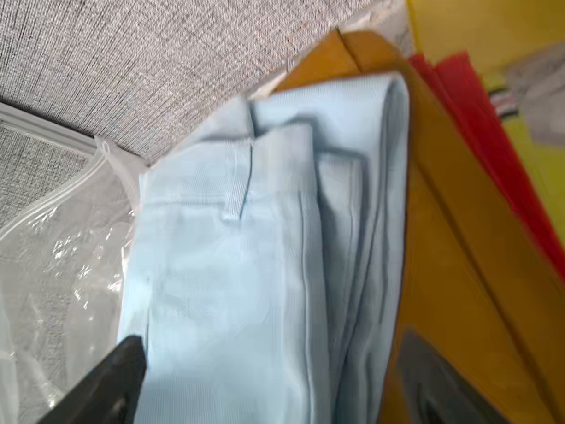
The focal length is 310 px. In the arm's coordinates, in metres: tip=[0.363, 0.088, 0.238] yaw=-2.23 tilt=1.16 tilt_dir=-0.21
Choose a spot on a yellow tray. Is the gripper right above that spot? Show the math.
Yellow tray: pixel (475, 15)
Where the gripper would land: (394, 360)
Error right in the picture: about 0.080 m
Error up in the picture: about 0.295 m
Picture right, in the arm's axes = (cos(yaw), sin(yaw)) = (cos(-2.23), sin(-2.23)) = (-0.612, -0.790)
Picture up, in the arm's axes = (-sin(yaw), cos(yaw)) = (0.790, -0.612)
Move = error right * picture right + error up * picture up = 0.080 * (-0.612, -0.790) + 0.295 * (0.790, -0.612) = (0.184, -0.244) m
New position = tip + move = (0.363, 0.088) + (0.184, -0.244) = (0.547, -0.156) m
Distance to move = sqrt(0.184^2 + (-0.244)^2) = 0.306 m
Lined up (within 0.02 m)? 0.306 >= 0.02, so no
